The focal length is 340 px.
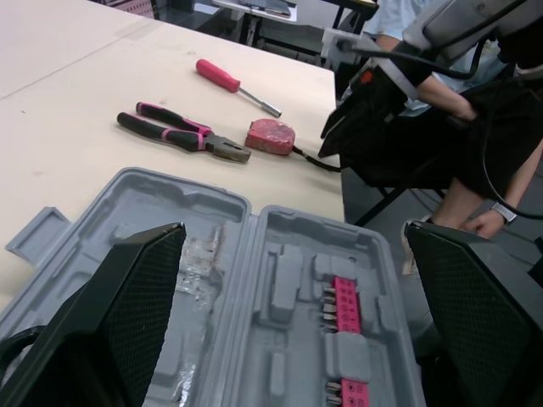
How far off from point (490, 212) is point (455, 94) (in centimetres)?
33.8

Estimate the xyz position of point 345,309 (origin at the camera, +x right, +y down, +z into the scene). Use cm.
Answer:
(5.7, 7.6, 24.3)

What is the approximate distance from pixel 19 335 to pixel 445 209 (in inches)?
42.16

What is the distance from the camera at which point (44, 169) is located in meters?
0.31

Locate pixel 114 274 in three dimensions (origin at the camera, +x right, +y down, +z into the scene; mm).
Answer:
(-31, 14, 67)

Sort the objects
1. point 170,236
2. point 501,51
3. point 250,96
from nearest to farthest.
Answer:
point 170,236
point 501,51
point 250,96

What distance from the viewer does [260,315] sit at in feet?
0.76

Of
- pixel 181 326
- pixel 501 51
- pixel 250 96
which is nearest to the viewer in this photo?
pixel 181 326

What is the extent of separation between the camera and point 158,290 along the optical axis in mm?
81

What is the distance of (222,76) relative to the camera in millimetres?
534

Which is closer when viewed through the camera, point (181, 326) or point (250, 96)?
point (181, 326)

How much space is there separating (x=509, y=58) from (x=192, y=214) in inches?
12.62

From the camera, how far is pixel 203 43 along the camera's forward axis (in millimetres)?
676

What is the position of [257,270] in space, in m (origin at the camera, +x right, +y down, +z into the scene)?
(-0.008, 0.049, 0.252)

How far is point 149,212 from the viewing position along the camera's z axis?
0.937ft

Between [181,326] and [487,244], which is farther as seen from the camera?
[181,326]

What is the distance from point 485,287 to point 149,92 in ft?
1.58

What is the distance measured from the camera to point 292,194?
0.37m

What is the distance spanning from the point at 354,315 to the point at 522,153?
92.8 cm

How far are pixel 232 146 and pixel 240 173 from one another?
0.04m

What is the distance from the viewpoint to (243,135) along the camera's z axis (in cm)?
44.0

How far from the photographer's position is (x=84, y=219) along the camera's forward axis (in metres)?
0.25

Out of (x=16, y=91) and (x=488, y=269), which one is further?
(x=16, y=91)
